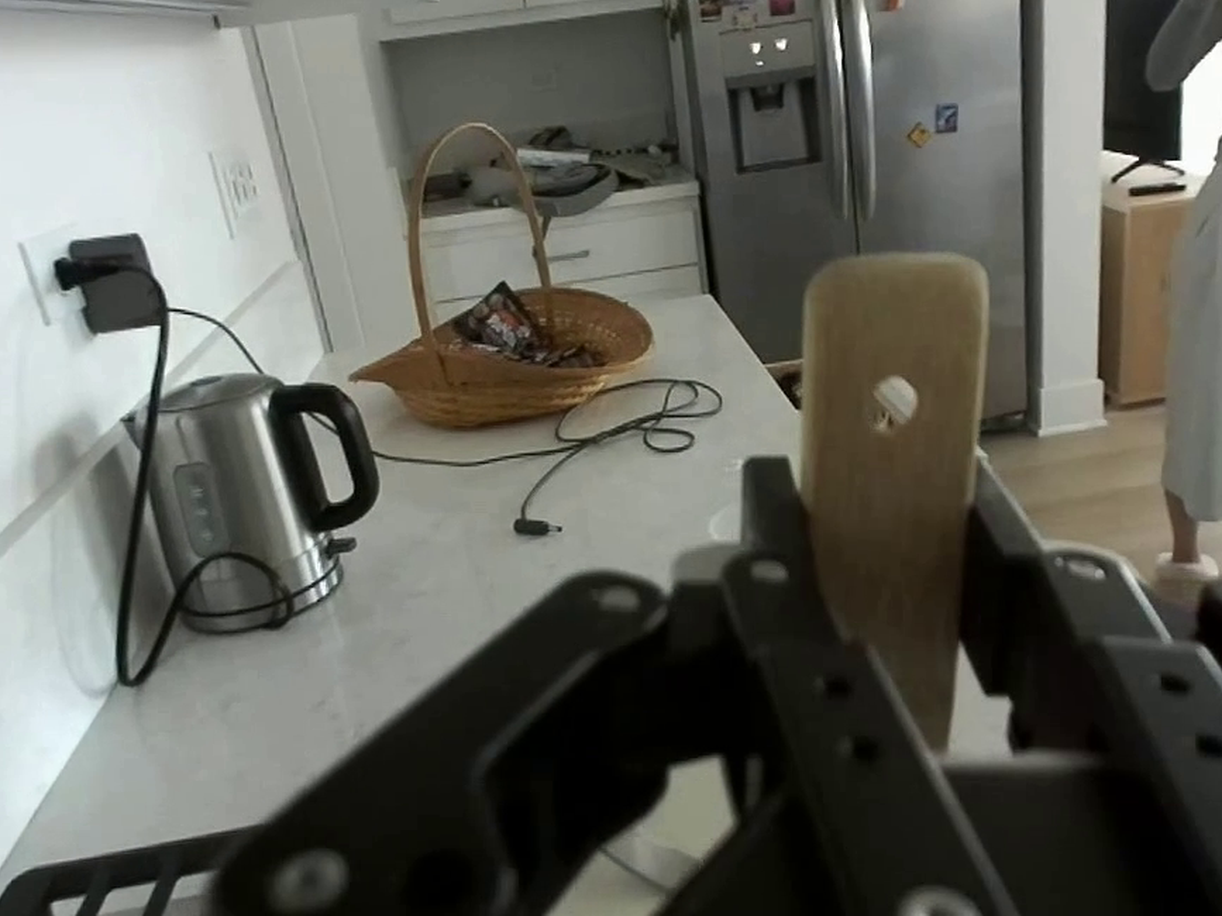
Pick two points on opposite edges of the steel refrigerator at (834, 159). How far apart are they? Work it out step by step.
Physical span ≈ 90.2 cm
Edge pixels: (697, 162), (1022, 157)
Span in pixels = √((1022 − 697)² + (162 − 157)²) = 325 px
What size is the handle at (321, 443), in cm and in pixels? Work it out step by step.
Physical span ≈ 12.3 cm
Edge pixels: (302, 384), (349, 524)
Span in pixels = √((349 − 302)² + (524 − 384)²) = 148 px
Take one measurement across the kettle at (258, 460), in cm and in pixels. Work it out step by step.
Physical span ≈ 20.2 cm
Edge pixels: (241, 375), (289, 616)
Span in pixels = √((289 − 241)² + (616 − 375)²) = 246 px
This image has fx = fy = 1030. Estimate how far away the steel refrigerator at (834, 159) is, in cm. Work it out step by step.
Distance from the camera = focal length × physical span / span in pixels = 1030 × 90.2 / 325 = 285.9 cm
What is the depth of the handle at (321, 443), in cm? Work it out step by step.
Distance from the camera = focal length × physical span / span in pixels = 1030 × 12.3 / 148 = 85.6 cm
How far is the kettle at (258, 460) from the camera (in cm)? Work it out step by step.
Distance from the camera = focal length × physical span / span in pixels = 1030 × 20.2 / 246 = 84.6 cm
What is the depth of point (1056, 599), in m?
0.120
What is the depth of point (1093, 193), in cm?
292.1
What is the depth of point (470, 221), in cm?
279.8
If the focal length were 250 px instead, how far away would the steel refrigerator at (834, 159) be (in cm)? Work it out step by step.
Distance from the camera = focal length × physical span / span in pixels = 250 × 90.2 / 325 = 69.4 cm
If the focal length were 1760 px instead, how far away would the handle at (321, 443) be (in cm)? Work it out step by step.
Distance from the camera = focal length × physical span / span in pixels = 1760 × 12.3 / 148 = 146.3 cm
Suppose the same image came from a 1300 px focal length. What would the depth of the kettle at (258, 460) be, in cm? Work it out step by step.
Distance from the camera = focal length × physical span / span in pixels = 1300 × 20.2 / 246 = 106.7 cm
